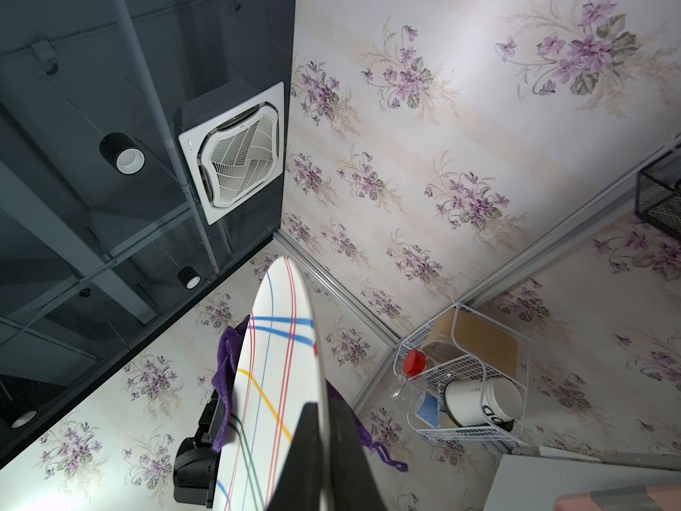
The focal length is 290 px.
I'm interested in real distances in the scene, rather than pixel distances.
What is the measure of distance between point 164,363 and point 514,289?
886mm

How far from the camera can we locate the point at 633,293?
0.449m

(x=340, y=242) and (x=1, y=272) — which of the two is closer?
(x=340, y=242)

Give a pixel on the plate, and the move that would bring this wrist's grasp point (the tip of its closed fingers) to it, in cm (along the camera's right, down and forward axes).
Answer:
[276, 376], offset (-2.8, 1.0, 5.5)

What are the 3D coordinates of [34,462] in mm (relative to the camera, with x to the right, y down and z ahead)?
(-720, 452, 622)

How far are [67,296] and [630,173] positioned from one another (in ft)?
10.160

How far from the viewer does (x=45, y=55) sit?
1521mm

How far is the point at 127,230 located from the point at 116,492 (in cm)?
224.3

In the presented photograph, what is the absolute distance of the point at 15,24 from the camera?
137.8 cm

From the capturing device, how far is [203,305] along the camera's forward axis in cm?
87.2

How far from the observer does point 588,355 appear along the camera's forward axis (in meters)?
0.549

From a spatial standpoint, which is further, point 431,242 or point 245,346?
point 431,242

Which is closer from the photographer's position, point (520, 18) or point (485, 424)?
point (520, 18)

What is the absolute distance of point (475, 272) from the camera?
1.997 feet

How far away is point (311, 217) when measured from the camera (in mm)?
857

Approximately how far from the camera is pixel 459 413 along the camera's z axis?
568mm

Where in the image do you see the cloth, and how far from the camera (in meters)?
(224, 362), 0.313 meters

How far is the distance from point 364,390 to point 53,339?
2.787m

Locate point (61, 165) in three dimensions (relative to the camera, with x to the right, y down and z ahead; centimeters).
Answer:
(-199.4, -59.8, 189.1)
